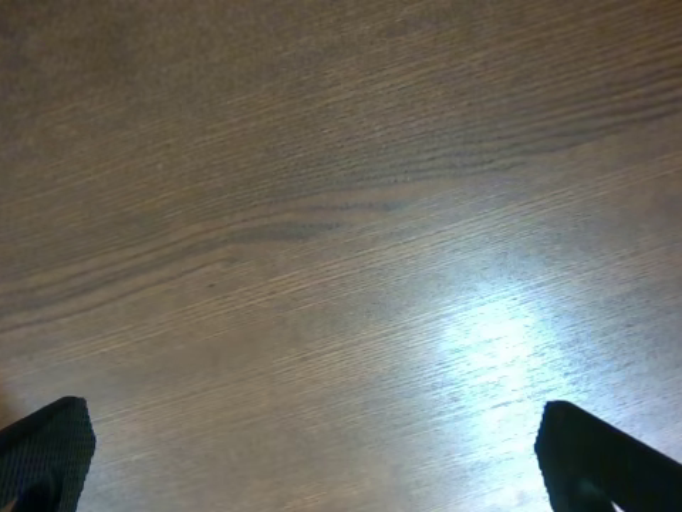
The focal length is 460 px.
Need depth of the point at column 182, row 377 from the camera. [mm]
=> 277 millimetres.
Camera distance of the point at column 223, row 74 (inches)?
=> 9.2 inches.
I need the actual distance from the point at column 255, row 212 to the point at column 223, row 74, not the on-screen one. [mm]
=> 73 millimetres.
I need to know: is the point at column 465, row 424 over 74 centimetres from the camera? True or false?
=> False.
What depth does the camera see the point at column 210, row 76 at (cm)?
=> 23.2 centimetres.
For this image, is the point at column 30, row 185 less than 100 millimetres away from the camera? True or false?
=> False.
